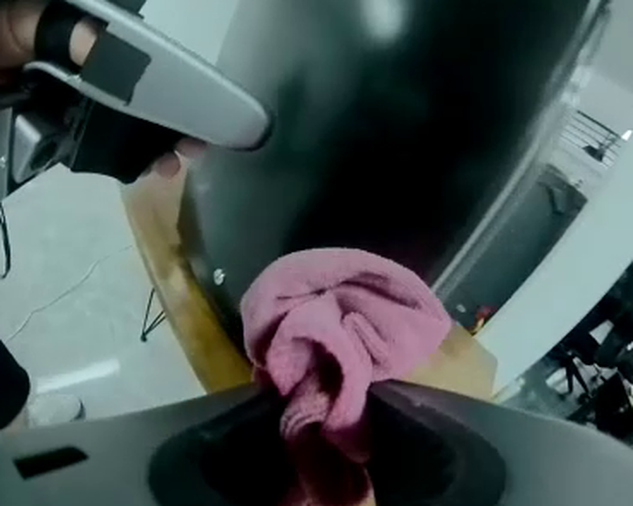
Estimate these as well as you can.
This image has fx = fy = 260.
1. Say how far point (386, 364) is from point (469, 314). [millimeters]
1600 millimetres
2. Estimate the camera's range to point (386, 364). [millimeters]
94 millimetres
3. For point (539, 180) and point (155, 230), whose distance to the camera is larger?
Point (539, 180)
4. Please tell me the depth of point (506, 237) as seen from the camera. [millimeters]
1169 millimetres
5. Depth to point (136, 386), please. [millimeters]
860 millimetres
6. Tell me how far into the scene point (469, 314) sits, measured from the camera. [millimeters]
1384 millimetres
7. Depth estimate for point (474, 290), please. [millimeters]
1361 millimetres
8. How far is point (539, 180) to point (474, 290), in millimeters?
705 millimetres
